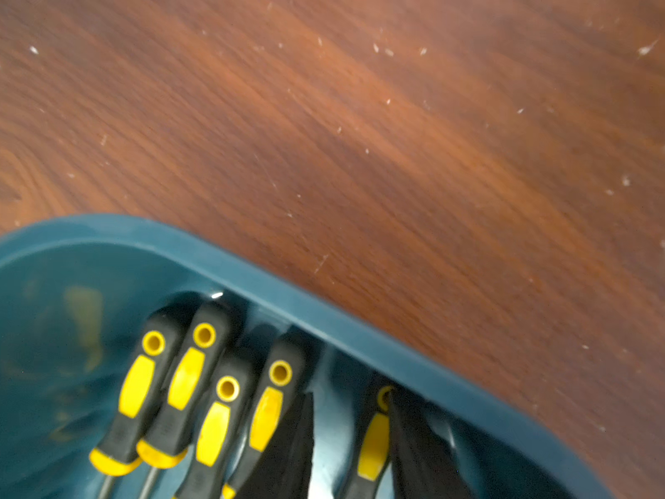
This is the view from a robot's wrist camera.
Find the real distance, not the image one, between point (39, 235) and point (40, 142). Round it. 10 centimeters
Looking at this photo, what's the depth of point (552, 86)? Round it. 13 centimeters
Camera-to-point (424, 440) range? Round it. 7 centimeters
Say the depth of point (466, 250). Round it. 12 centimeters
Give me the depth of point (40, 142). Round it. 14 centimeters
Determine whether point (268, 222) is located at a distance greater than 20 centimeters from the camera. no
